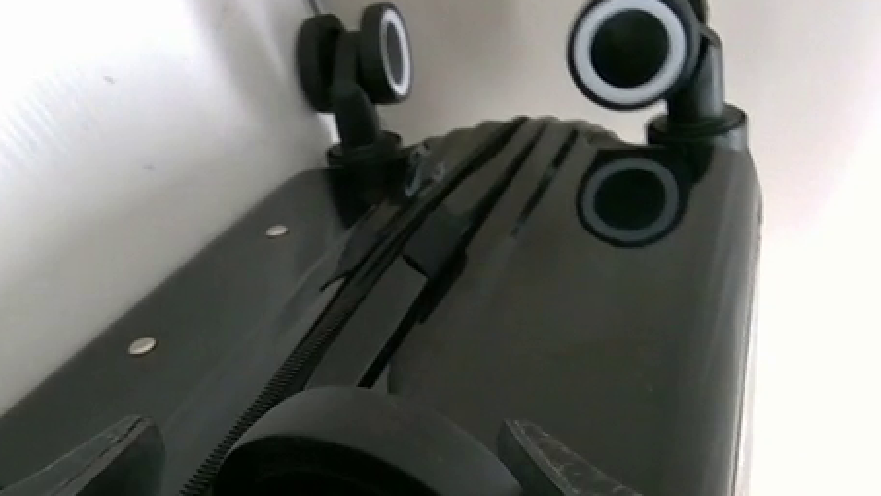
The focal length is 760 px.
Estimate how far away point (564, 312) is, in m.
0.216
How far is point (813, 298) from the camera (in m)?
0.571
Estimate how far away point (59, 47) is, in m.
0.282
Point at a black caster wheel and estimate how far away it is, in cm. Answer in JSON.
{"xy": [634, 43], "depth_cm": 30.9}
